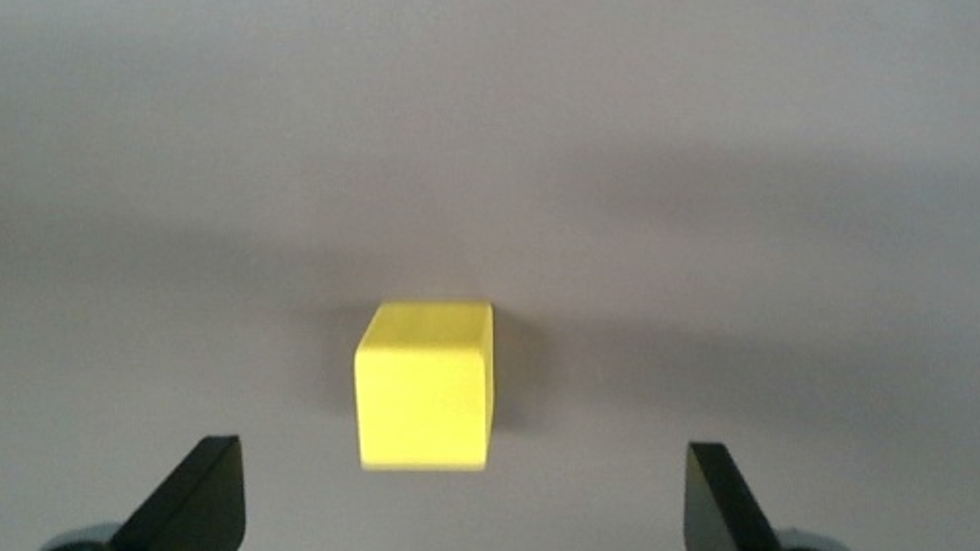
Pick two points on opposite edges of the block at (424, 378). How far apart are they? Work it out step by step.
Actual span ≈ 6.9 cm
Edges: (424, 300), (424, 470)
Span in pixels = 470 - 300 = 170 px
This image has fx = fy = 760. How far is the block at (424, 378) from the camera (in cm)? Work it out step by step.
Depth = focal length × actual span / span in pixels = 760 × 6.9 / 170 = 30.8 cm
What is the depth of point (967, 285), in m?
0.32
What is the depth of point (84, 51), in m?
0.31
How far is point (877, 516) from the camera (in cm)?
34.6
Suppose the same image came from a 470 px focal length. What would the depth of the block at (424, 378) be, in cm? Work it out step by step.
Depth = focal length × actual span / span in pixels = 470 × 6.9 / 170 = 19.1 cm
